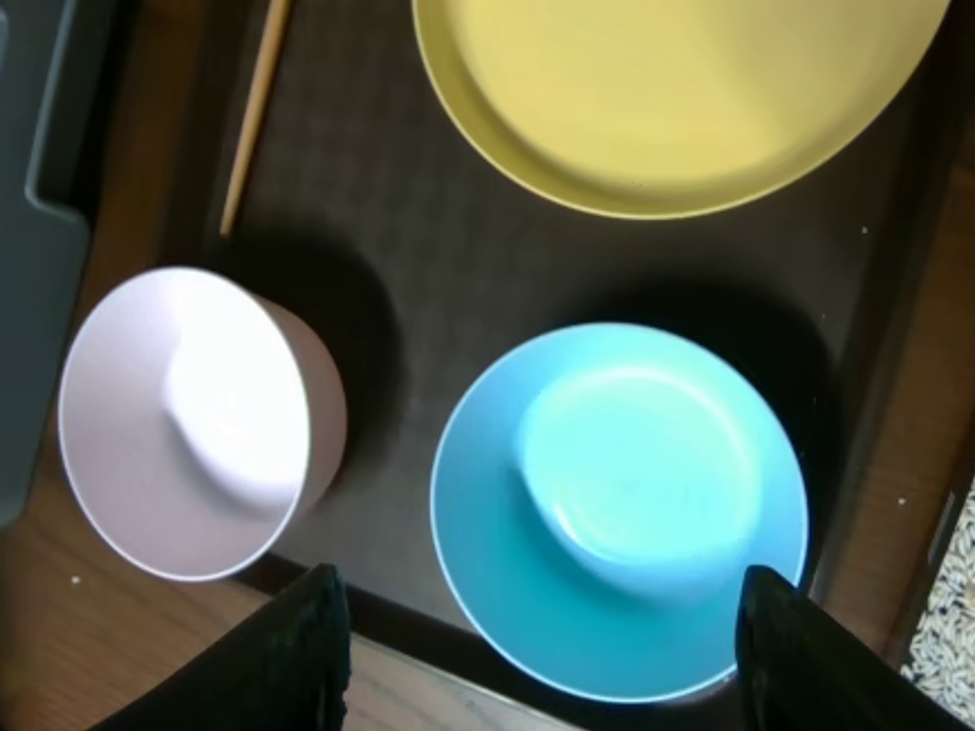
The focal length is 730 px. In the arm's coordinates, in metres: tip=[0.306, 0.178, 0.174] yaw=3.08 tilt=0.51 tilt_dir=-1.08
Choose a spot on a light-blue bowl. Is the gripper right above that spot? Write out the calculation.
Light-blue bowl: pixel (617, 483)
Where the gripper would land: (672, 463)
Offset right in the picture ≈ -0.020 m
Offset up in the picture ≈ -0.008 m
Picture right, in the arm's axes = (cos(yaw), sin(yaw)) = (cos(3.08), sin(3.08)) = (-0.998, 0.062)
Picture up, in the arm's axes = (-sin(yaw), cos(yaw)) = (-0.062, -0.998)
Move = offset right × picture right + offset up × picture up = -0.020 × (-0.998, 0.062) + (-0.008) × (-0.062, -0.998) = (0.020, 0.007) m
Goal = tip + move = (0.306, 0.178) + (0.020, 0.007) = (0.326, 0.185) m
Distance to move = √(0.020² + 0.007²) = 0.021 m
Lined up (within 0.02 m)? 0.021 ≥ 0.02, so no
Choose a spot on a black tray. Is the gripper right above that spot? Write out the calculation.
Black tray: pixel (422, 258)
Where the gripper would land: (672, 463)
Offset right in the picture ≈ -0.100 m
Offset up in the picture ≈ 0.077 m
Picture right, in the arm's axes = (cos(yaw), sin(yaw)) = (cos(3.08), sin(3.08)) = (-0.998, 0.062)
Picture up, in the arm's axes = (-sin(yaw), cos(yaw)) = (-0.062, -0.998)
Move = offset right × picture right + offset up × picture up = -0.100 × (-0.998, 0.062) + 0.077 × (-0.062, -0.998) = (0.095, -0.083) m
Goal = tip + move = (0.306, 0.178) + (0.095, -0.083) = (0.401, 0.095) m
Distance to move = √(0.095² + (-0.083)²) = 0.126 m
Lined up (within 0.02 m)? 0.126 ≥ 0.02, so no
